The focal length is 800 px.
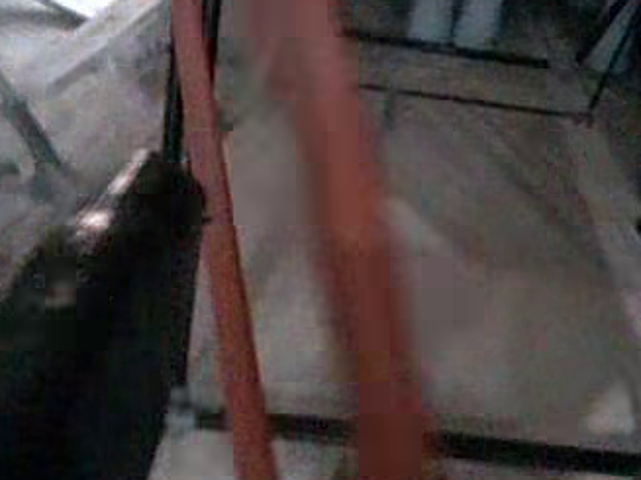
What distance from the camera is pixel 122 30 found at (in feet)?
3.218

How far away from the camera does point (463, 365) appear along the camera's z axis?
933mm

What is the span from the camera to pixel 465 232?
1.079m

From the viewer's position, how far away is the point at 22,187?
1.027 metres

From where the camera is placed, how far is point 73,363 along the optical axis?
0.218 ft

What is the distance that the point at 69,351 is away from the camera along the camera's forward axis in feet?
0.218

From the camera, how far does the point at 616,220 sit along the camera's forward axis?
1138 mm

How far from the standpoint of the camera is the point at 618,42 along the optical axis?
1331 millimetres

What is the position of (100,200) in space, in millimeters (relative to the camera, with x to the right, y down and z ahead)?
(-24, -4, 90)

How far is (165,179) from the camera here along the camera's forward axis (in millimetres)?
96
